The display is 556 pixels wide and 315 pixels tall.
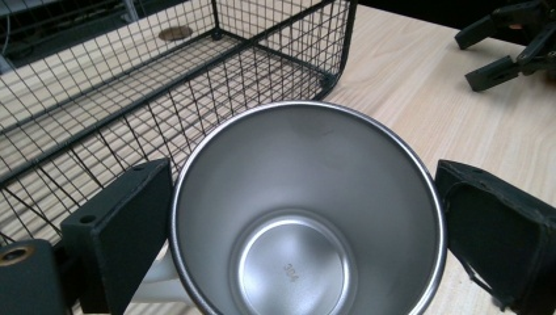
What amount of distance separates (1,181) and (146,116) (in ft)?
0.60

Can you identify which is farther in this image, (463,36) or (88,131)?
(463,36)

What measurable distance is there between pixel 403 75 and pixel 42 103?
1.330 feet

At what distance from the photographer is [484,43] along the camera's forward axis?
38.1 cm

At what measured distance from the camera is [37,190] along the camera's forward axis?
8.84 inches

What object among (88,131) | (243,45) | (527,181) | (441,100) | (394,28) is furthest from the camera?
(394,28)

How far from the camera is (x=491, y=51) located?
0.37m

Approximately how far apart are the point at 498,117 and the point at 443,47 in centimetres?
14.4

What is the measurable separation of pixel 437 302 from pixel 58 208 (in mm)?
271

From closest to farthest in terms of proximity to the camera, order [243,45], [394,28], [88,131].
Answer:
1. [88,131]
2. [243,45]
3. [394,28]

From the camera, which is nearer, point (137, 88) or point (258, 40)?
point (258, 40)

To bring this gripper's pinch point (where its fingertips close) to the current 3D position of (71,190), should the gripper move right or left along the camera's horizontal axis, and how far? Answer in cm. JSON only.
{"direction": "left", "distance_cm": 17.4}

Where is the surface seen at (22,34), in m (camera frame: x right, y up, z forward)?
(-1.544, 0.744, 1.713)

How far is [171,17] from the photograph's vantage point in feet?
1.50

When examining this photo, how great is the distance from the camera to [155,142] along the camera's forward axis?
26.0cm

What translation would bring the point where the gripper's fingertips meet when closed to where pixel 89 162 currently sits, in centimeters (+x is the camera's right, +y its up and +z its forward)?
(-17.2, 0.4, 13.1)

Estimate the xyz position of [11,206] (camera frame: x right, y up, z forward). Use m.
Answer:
(-0.194, -0.036, 0.206)

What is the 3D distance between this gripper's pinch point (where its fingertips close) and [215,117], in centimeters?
19.1

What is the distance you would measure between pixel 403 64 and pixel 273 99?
17.4 cm

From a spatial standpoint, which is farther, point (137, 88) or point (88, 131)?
point (137, 88)

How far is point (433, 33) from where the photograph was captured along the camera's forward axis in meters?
0.40

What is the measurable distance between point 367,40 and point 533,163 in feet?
0.80

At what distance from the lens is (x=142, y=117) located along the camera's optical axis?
28.2cm

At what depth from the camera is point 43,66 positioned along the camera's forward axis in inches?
14.14

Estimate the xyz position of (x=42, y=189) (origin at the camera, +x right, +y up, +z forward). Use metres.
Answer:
(-0.188, -0.025, 0.225)

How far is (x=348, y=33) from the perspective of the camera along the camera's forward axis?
0.28m
